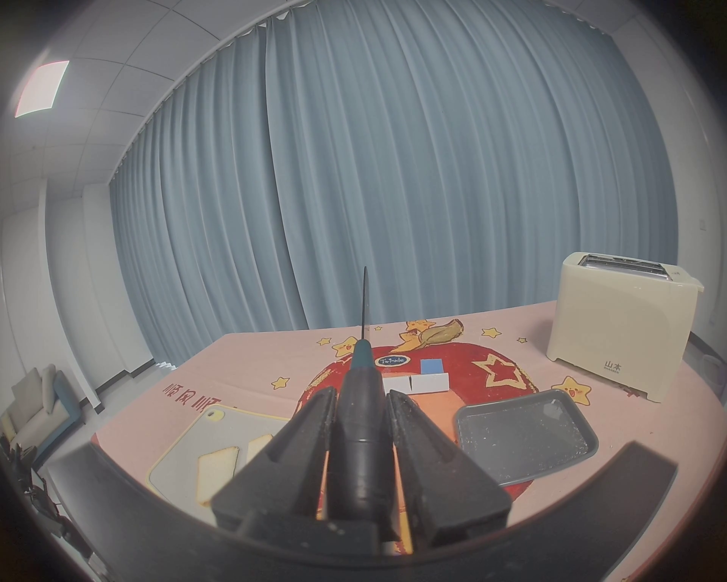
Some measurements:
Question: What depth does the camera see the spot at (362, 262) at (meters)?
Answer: Looks like 1.020 meters.

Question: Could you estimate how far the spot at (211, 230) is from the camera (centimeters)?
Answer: About 111.3 centimeters from the camera.

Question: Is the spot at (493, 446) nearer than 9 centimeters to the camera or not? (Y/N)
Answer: N

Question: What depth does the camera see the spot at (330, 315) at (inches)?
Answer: Estimated at 43.4 inches.

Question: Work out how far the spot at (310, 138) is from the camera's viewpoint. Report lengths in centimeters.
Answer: 83.1 centimeters or so.

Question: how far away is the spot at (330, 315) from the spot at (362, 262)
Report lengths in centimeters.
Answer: Looks like 35.2 centimeters.

